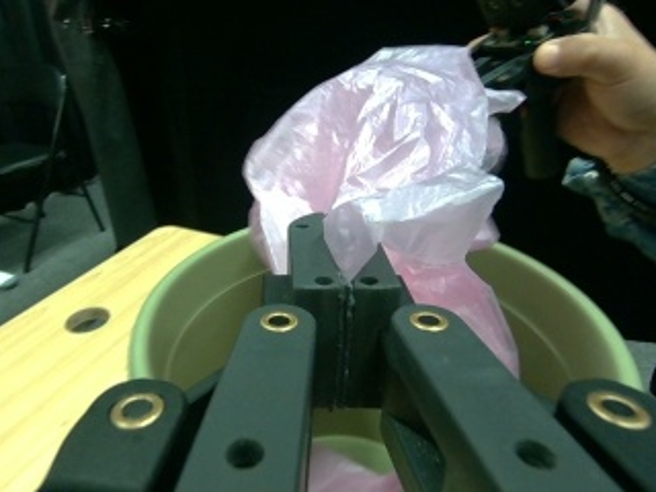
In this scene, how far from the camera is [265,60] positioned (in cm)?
120.8

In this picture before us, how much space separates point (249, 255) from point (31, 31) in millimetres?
2577

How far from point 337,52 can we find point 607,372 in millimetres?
1071

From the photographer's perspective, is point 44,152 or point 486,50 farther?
point 44,152

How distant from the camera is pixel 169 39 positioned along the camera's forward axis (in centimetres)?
130.9

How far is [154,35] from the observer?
132.8 centimetres

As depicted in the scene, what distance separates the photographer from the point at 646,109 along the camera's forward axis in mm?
300

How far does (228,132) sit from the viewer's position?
137.4cm

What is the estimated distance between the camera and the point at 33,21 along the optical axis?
211.4 centimetres

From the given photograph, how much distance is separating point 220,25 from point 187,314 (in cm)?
119.7

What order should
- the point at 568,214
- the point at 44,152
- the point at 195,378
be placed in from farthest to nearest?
the point at 44,152
the point at 568,214
the point at 195,378

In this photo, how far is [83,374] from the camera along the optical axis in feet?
1.406

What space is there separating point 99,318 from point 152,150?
1170mm

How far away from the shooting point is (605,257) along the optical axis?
3.649 ft

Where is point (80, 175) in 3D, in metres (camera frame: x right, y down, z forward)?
(-1.325, -0.380, 2.276)

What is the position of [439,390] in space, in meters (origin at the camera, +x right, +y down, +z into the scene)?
(0.015, 0.020, 0.062)

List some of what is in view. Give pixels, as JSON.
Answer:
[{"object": "thin film", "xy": [390, 175]}]

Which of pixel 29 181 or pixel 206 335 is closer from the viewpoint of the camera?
pixel 206 335
